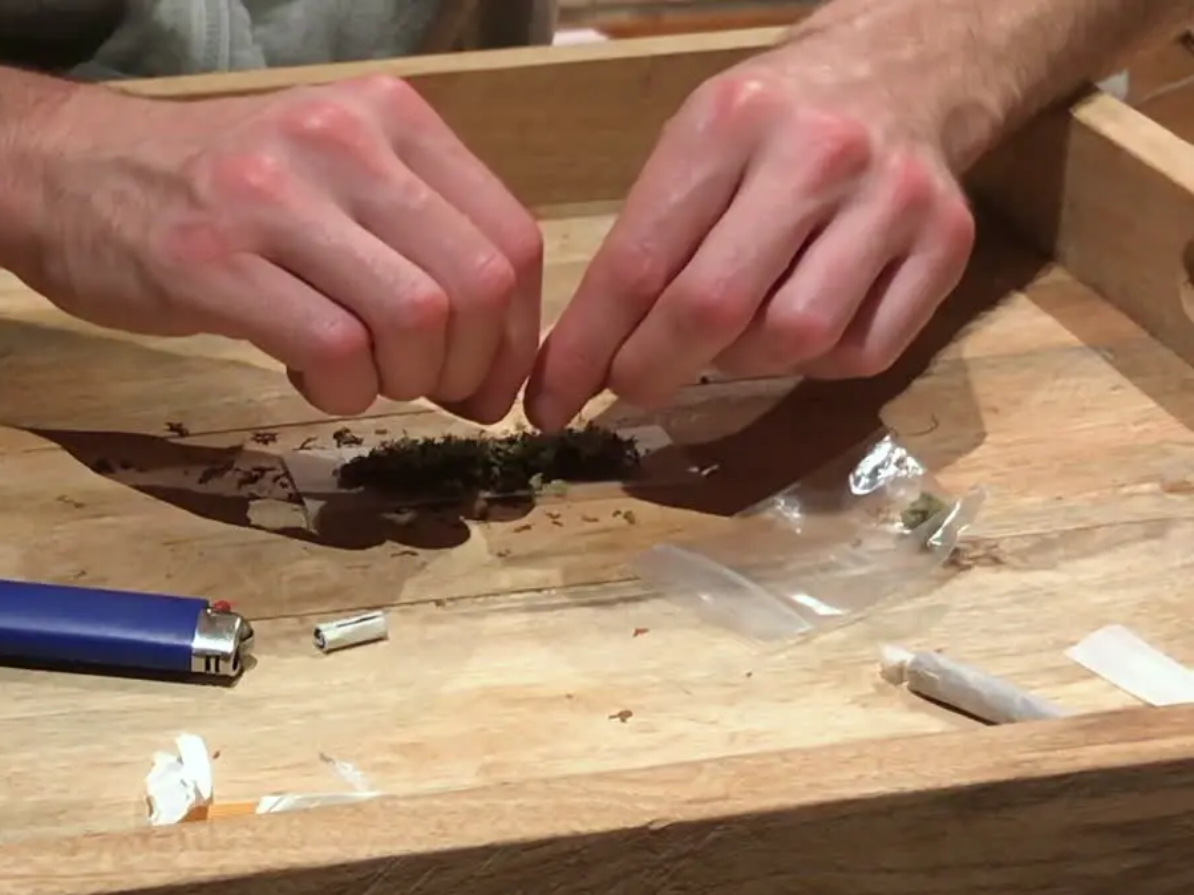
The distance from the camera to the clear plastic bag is 26.3 in.
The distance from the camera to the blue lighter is 24.1 in.
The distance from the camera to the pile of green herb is 27.4 in.
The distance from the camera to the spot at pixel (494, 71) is 32.3 in.
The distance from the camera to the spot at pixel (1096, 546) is 26.0 in.
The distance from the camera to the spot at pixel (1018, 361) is 29.5 in.
